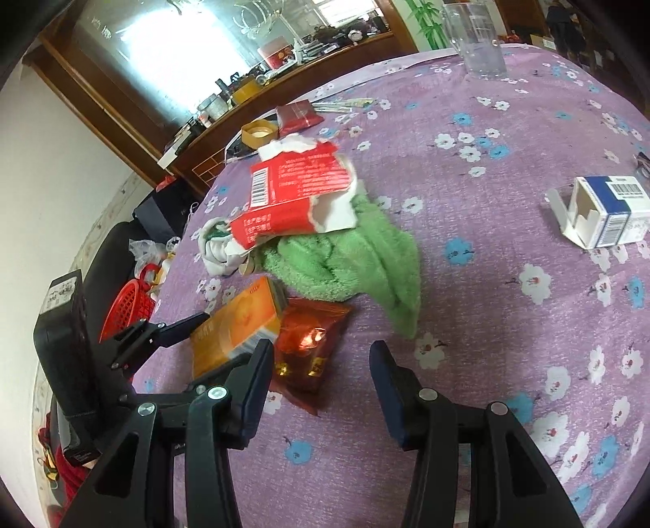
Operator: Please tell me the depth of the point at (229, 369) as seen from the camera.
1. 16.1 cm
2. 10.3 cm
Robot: 1
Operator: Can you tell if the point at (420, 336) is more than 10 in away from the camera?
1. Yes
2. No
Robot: 2
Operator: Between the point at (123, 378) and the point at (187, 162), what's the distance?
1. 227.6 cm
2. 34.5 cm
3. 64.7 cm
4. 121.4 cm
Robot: 4
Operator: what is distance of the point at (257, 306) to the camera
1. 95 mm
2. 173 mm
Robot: 2
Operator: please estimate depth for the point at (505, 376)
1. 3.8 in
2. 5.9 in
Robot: 1
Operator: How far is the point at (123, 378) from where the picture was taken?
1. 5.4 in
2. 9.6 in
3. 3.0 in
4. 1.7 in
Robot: 1
